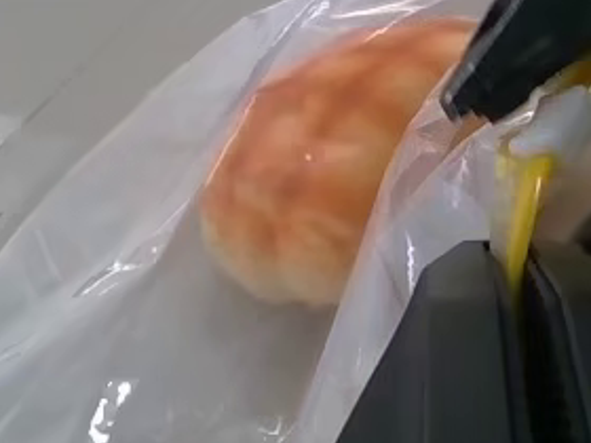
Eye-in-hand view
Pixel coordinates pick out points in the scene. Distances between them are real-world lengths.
Going straight from the spot at pixel (547, 43) to the spot at pixel (68, 106) covers 22.9 cm.
Judging by eye, the spot at pixel (258, 209) is 18.3 cm from the camera.
Judging by eye, the spot at pixel (45, 161) is 27.4 cm from the camera.
Of the spot at pixel (7, 167) and the spot at pixel (129, 275), the shallower in depth is the spot at pixel (129, 275).
The z-distance from the camera to the spot at pixel (125, 207) is 24.4 cm.
